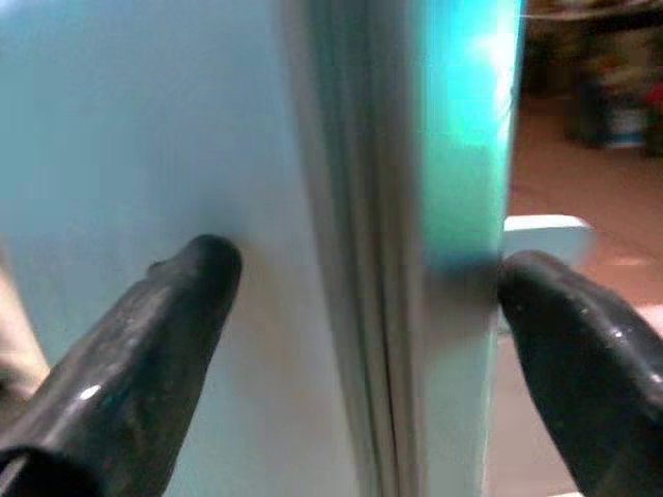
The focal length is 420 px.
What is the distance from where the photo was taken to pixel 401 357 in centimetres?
9.9

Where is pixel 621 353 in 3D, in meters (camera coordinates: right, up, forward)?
(0.044, -0.017, 0.061)

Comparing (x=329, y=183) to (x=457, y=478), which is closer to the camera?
(x=329, y=183)

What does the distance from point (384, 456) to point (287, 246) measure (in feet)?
0.231

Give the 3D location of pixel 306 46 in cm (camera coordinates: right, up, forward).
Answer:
(-0.4, 3.6, 7.5)

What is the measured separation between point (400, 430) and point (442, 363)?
1.03 inches

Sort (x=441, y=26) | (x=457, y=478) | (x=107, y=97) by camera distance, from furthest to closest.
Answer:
(x=457, y=478) → (x=107, y=97) → (x=441, y=26)

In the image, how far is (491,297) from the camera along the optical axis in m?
0.096

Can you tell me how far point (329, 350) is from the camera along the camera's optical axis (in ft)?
0.348

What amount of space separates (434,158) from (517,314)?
3.8cm

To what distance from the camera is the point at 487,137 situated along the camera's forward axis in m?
0.080

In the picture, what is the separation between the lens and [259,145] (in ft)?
0.283

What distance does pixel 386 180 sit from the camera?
0.265ft

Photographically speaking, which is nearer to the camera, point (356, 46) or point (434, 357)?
point (356, 46)

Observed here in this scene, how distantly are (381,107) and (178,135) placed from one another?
1.75 inches

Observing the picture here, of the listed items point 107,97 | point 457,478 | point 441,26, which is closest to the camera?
point 441,26

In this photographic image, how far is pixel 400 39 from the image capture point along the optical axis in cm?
7.1

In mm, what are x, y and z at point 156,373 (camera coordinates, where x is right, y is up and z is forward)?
(-25, -19, 61)

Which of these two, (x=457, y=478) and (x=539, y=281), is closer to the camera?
(x=539, y=281)

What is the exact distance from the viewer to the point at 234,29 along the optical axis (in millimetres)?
77

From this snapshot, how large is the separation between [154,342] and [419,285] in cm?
5.4

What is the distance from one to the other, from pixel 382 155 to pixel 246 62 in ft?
0.104

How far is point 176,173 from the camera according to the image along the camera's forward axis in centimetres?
9.4
